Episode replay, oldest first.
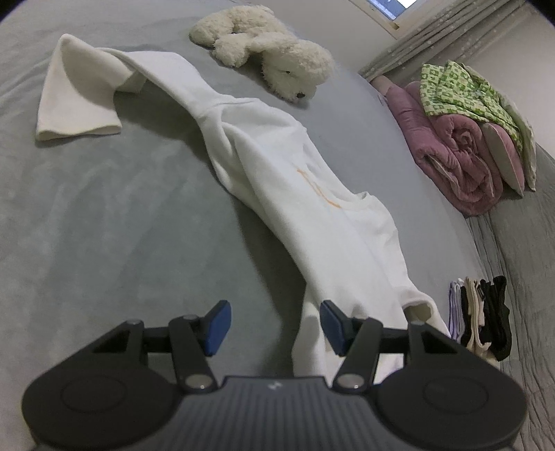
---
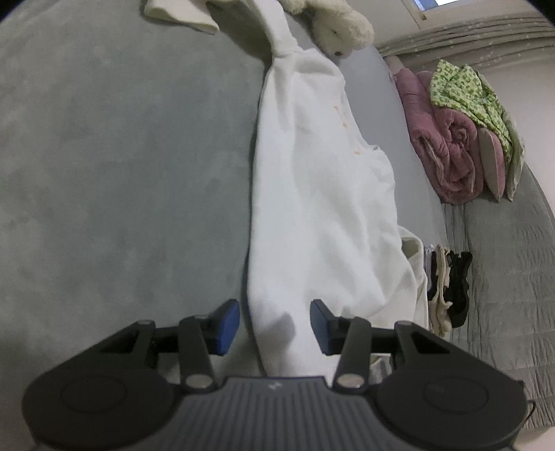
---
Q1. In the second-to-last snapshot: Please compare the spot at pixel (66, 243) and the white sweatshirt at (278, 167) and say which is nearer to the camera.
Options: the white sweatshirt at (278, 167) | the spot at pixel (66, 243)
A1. the spot at pixel (66, 243)

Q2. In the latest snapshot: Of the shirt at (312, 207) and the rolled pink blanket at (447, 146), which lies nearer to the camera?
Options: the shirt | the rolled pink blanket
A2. the shirt

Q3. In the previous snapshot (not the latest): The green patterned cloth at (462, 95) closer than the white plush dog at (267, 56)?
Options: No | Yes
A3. No

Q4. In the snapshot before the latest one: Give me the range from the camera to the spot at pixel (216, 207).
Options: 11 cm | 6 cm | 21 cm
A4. 21 cm

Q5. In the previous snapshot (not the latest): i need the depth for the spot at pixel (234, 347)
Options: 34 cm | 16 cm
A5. 16 cm

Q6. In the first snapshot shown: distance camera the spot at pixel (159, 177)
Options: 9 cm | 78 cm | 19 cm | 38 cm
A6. 19 cm

